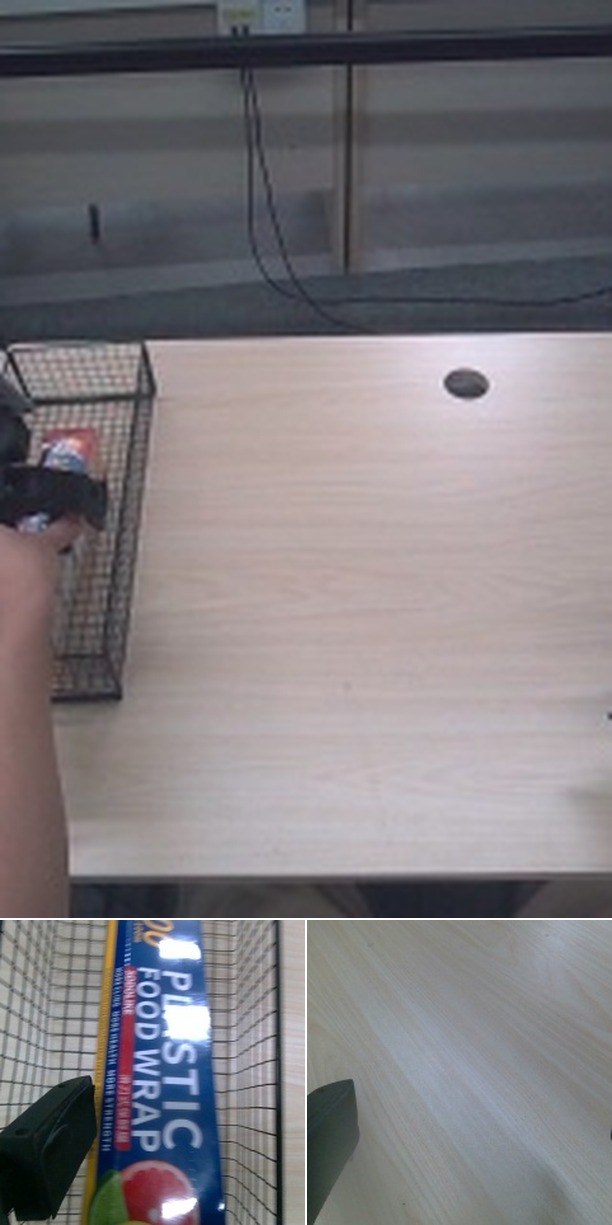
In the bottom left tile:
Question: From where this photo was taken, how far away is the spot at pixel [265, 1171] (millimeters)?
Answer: 209 millimeters

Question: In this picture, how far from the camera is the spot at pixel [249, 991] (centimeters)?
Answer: 21.8 centimeters

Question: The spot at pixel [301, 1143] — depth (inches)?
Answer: 8.3 inches

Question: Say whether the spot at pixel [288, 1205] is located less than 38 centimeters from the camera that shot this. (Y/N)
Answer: Y

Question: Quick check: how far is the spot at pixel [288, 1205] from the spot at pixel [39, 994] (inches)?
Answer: 10.0 inches

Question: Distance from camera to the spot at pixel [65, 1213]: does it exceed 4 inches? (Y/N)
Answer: Y

